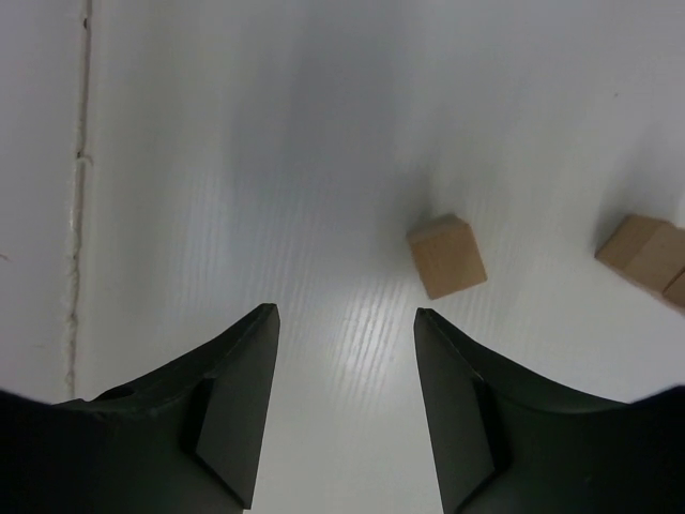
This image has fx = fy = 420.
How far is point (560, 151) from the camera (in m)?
0.21
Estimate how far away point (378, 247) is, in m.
0.23
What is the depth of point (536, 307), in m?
0.23
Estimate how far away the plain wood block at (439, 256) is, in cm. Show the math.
Physical size ≈ 3.0 cm
Edge pixels: (415, 265), (476, 244)
Apparent size = √((476 - 415)² + (265 - 244)²) = 65 px
Distance from the camera = focal length × physical size / apparent size = 420 × 3.0 / 65 = 19.4 cm
